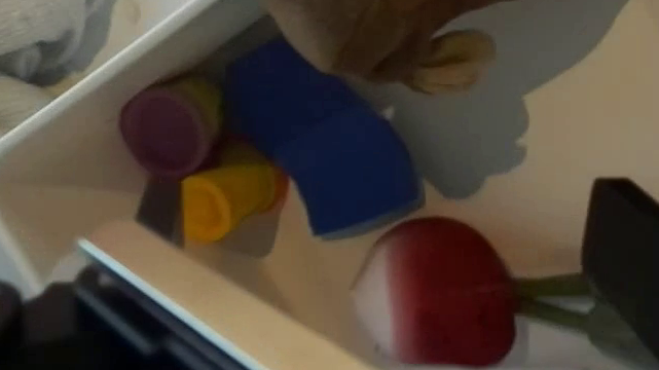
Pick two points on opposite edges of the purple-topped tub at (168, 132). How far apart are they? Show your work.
Actual span ≈ 5.6 cm
Opposite edges: (123, 141), (223, 117)
Span in pixels = sqrt((223 - 123)^2 + (141 - 117)^2) = 103 px
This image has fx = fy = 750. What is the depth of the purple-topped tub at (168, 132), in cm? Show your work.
Depth = focal length * actual span / span in pixels = 750 * 5.6 / 103 = 40.8 cm
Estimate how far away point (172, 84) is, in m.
0.40
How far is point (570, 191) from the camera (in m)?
0.38
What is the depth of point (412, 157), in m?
0.41
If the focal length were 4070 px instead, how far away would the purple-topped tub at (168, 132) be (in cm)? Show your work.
Depth = focal length * actual span / span in pixels = 4070 * 5.6 / 103 = 221.3 cm
